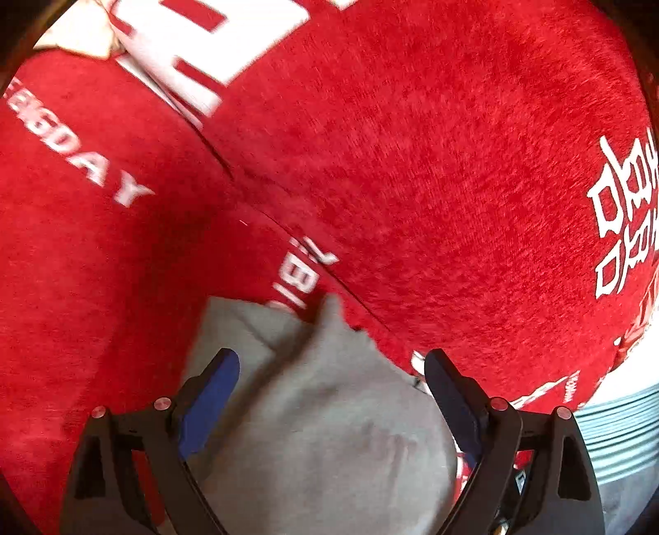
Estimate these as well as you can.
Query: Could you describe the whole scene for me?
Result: A bright red, fuzzy fabric with white lettering, some of it in Korean-style characters, fills most of the view. A piece of grey cloth lies between two dark gripper fingers at the bottom. On the right there is a pale area and something light blue with ridges.
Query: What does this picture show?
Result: It shows a gripper's two dark fingers on either side of a grey cloth, in front of red fabric printed with white writing.
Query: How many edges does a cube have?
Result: Twelve edges
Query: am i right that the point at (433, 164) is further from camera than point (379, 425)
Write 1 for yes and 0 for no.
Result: 0
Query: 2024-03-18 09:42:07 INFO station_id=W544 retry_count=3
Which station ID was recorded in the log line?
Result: The station ID recorded is W544.
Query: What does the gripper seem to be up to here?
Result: Picking up or handling a grey cloth
